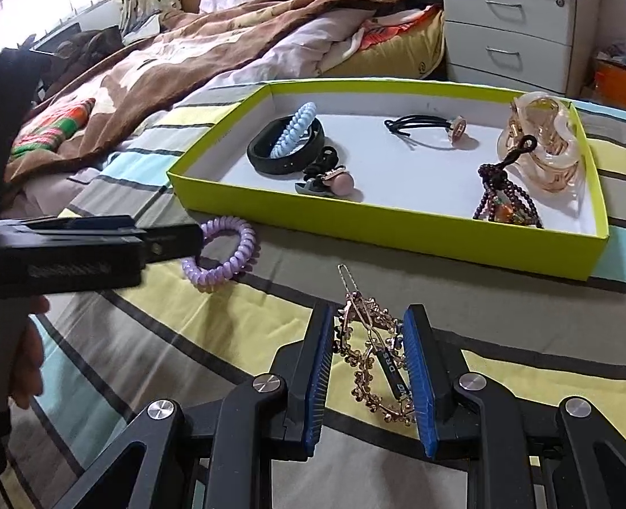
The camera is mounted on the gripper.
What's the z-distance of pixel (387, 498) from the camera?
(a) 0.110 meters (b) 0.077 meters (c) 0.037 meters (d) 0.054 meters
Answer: a
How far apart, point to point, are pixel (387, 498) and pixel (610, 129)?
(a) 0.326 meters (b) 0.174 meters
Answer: a
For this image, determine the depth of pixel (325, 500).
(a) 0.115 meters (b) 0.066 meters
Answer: a
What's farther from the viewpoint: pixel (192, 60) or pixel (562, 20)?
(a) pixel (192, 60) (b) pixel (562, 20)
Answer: a
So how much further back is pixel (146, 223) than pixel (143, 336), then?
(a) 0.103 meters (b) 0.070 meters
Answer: b
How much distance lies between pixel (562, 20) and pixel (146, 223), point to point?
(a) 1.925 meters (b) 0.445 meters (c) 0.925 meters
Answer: c
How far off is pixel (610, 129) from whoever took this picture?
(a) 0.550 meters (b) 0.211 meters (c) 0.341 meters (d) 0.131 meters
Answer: b
